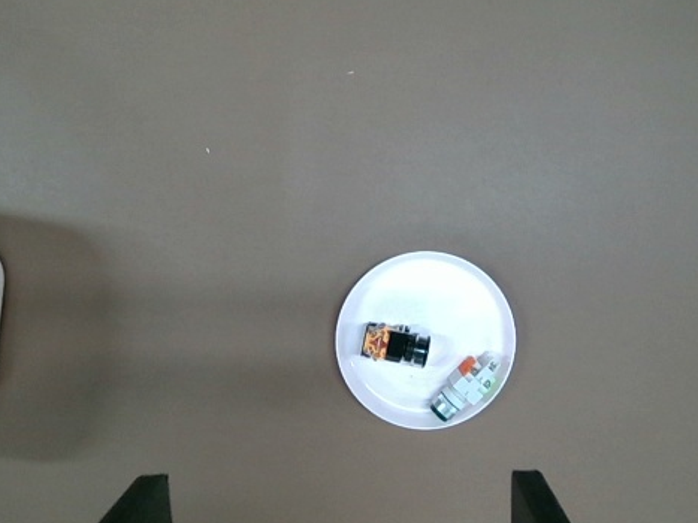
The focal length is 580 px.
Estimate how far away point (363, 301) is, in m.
0.60
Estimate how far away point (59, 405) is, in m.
0.61
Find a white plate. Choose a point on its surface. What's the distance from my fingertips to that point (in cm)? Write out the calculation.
Where the fingertips would meet: pixel (340, 483), depth ≈ 16.4 cm
White plate: pixel (437, 293), depth ≈ 60.1 cm
Ahead = object depth - fingertip depth = 60.1 - 16.4 = 43.7 cm
Right of the fingertips ≈ 7.2 cm
Down from the fingertips ≈ -3.8 cm
Distance = √(ahead² + right² + down²) = √(43.7² + 7.2² + (-3.8)²) = 44.5 cm
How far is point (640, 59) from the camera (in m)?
0.59
